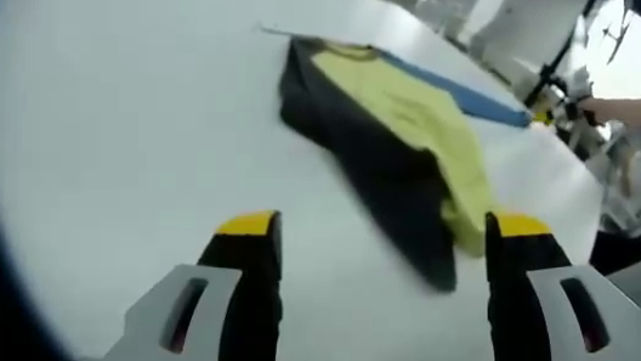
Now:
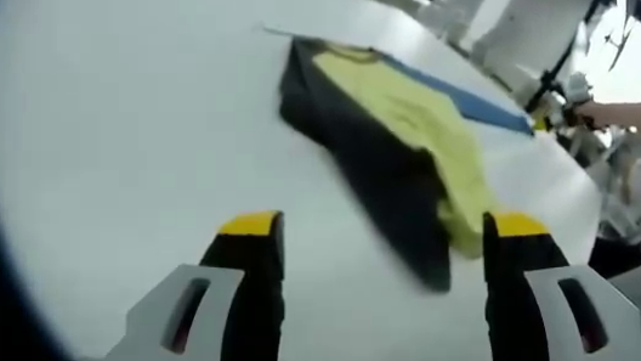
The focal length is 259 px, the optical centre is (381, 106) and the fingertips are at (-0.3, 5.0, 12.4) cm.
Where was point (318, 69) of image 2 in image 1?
[317, 69]
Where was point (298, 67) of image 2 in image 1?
[296, 66]
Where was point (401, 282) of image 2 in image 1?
[404, 282]
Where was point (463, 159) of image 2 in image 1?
[464, 158]
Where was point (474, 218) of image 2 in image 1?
[477, 217]
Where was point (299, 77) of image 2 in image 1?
[297, 76]
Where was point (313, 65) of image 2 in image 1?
[312, 64]
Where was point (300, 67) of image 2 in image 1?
[298, 66]
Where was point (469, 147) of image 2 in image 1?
[470, 145]
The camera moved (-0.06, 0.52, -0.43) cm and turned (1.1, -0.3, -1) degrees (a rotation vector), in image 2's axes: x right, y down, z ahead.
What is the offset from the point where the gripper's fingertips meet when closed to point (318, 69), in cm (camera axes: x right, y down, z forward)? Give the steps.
Match in image 1: (317, 69)
Lens distortion: small
Without the rotation = (317, 69) rotated by (-1.1, 0.3, 1) degrees = (319, 73)
Disparity in y = 73 − 69 = 4 px, too small to triangulate
Estimated depth ≈ 33.4 cm
Right of the camera ≈ -8.3 cm
Down from the camera ≈ -4.8 cm
From the fingertips = (right, down, depth) − fingertips = (-8.3, -4.8, 33.4) − (-0.3, 5.0, 12.4) = (-8.0, -9.8, 21.0) cm
Between the fingers? no
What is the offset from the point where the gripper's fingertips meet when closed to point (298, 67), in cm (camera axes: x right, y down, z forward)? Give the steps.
Match in image 1: (296, 66)
Lens distortion: small
Without the rotation = (296, 66) rotated by (-1.1, 0.3, 1) degrees = (298, 70)
Disparity in y = 70 − 67 = 3 px, too small to triangulate
Estimated depth ≈ 33.4 cm
Right of the camera ≈ -11.3 cm
Down from the camera ≈ -5.2 cm
From the fingertips = (right, down, depth) − fingertips = (-11.3, -5.2, 33.4) − (-0.3, 5.0, 12.4) = (-11.0, -10.2, 21.0) cm
Between the fingers? no
